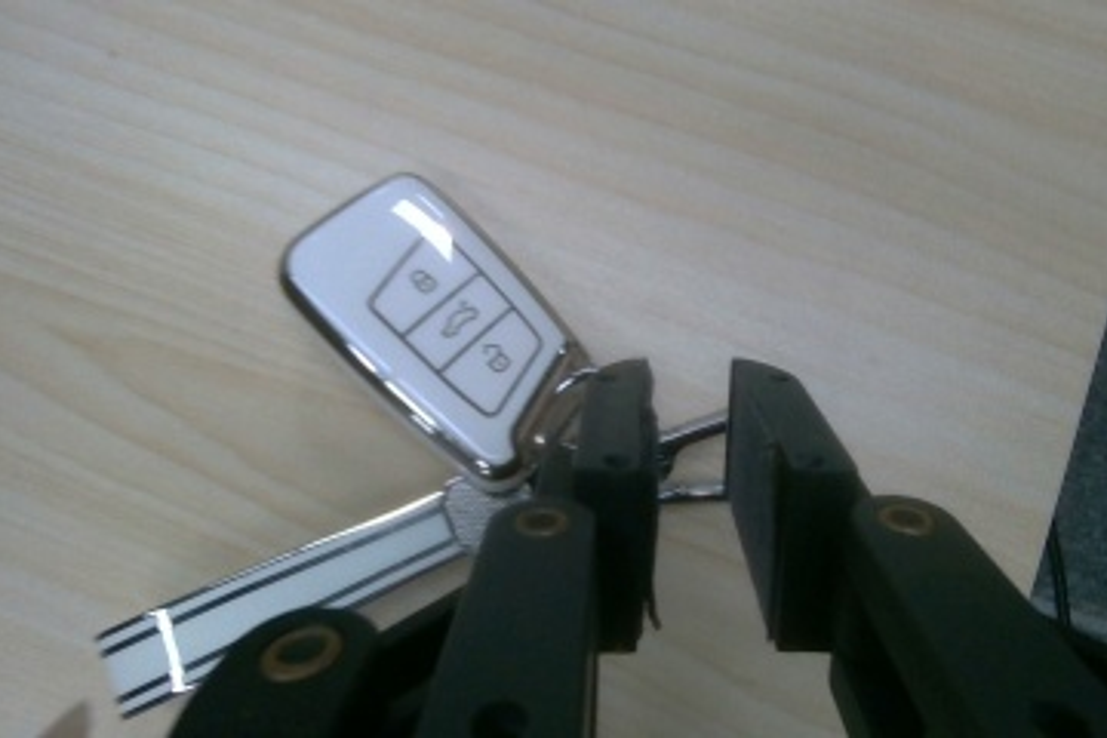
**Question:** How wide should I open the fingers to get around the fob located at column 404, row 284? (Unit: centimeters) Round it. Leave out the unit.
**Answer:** 4

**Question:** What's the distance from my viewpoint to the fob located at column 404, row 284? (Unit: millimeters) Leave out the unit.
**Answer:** 130

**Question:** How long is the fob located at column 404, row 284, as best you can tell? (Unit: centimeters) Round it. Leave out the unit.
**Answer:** 6

